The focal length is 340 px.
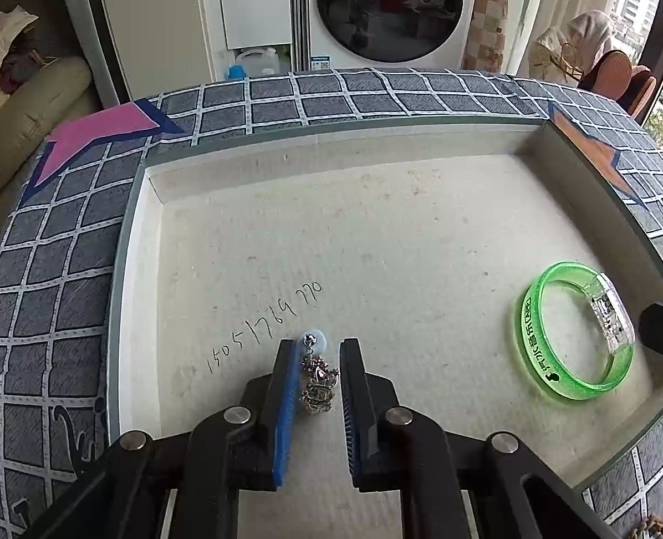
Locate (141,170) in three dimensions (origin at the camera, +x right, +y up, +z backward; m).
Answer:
(-0.108, 0.056, -0.167)

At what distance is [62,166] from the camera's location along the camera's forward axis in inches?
8.96

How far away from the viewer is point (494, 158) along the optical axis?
22.7cm

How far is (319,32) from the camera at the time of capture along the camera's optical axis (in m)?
0.931

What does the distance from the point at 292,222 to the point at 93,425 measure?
149 mm

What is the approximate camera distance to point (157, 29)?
62.2 cm

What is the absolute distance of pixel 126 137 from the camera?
0.800ft

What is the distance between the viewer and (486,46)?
40.39 inches

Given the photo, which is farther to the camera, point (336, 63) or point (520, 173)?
point (336, 63)

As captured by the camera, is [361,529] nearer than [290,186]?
Yes

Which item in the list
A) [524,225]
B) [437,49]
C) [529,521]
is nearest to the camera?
[529,521]

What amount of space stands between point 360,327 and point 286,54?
1194 mm

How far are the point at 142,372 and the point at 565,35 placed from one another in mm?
1172

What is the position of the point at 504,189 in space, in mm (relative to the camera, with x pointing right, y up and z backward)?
(119, 54, -208)

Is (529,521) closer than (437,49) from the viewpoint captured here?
Yes

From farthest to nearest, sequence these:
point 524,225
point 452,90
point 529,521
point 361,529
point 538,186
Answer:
point 452,90 → point 538,186 → point 524,225 → point 361,529 → point 529,521

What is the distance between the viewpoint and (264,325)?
0.497 feet

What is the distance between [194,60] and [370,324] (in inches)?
35.12

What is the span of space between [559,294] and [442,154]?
0.397 feet

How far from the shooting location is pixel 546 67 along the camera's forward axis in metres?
0.731

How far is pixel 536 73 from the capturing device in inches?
30.35

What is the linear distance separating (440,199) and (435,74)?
0.196 m

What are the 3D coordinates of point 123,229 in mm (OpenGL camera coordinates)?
(-98, 18, -140)
